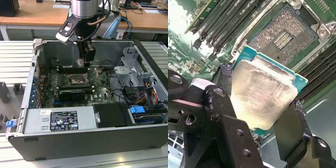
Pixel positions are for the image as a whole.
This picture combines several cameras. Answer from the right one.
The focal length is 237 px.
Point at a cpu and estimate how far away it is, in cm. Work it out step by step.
Position in the image: (262, 90)
Edges: (232, 73), (286, 108)
Size in pixels = √((286 - 232)² + (108 - 73)²) = 64 px
Actual size ≈ 4.1 cm
Depth = focal length · actual size / size in pixels = 237 · 4.1 / 64 = 15.2 cm
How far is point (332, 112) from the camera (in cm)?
27.1
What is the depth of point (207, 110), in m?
0.104
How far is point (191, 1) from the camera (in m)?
0.237
